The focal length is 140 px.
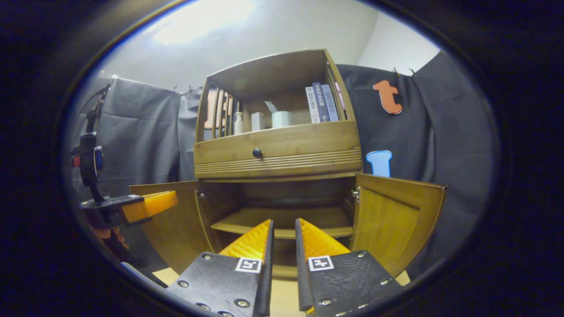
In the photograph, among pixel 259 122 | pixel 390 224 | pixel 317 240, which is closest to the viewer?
pixel 317 240

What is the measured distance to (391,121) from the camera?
0.624 metres

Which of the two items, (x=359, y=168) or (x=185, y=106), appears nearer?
(x=359, y=168)

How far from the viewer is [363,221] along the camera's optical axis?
261mm

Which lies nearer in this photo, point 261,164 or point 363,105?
point 261,164

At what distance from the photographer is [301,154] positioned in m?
0.356

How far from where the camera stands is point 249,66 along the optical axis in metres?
0.532

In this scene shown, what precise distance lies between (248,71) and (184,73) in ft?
2.362

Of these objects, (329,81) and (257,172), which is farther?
(329,81)

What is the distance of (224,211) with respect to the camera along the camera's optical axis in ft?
1.865

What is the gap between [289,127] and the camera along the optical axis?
36.9 centimetres

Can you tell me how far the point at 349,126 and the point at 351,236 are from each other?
36.4cm

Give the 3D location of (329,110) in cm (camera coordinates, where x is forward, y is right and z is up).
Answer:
(54.1, 19.9, 24.6)

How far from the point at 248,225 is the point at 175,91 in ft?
4.161

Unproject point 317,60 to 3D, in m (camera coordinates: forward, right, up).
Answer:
(0.496, 0.162, 0.542)

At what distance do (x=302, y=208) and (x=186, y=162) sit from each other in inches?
31.95

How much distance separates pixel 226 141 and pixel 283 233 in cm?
38.3

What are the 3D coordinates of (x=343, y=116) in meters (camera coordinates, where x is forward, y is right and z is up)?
(0.450, 0.218, 0.182)

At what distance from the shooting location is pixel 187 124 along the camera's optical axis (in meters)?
0.825

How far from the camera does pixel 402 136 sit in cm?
59.1

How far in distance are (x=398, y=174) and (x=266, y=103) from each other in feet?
2.651

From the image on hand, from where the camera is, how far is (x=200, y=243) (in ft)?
1.264

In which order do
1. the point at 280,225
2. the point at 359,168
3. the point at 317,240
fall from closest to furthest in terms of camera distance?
1. the point at 317,240
2. the point at 359,168
3. the point at 280,225
